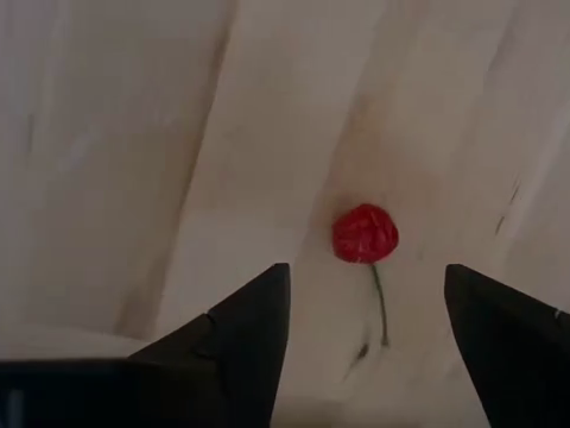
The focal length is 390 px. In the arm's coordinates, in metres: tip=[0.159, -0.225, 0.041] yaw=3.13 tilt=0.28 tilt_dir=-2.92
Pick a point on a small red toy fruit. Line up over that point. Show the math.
Small red toy fruit: pixel (365, 233)
Where the gripper would land: (328, 234)
Offset right in the picture ≈ 0.013 m
Offset up in the picture ≈ 0.002 m
Picture right, in the arm's axes = (cos(yaw), sin(yaw)) = (cos(3.13), sin(3.13)) = (-1.000, 0.012)
Picture up, in the arm's axes = (-sin(yaw), cos(yaw)) = (-0.012, -1.000)
Move = offset right * picture right + offset up * picture up = 0.013 * (-1.000, 0.012) + 0.002 * (-0.012, -1.000) = (-0.013, -0.002) m
New position = tip + move = (0.159, -0.225) + (-0.013, -0.002) = (0.146, -0.227) m
Length of the move = sqrt((-0.013)^2 + (-0.002)^2) = 0.013 m
Lined up already (within 0.02 m)? 0.013 < 0.02, so yes
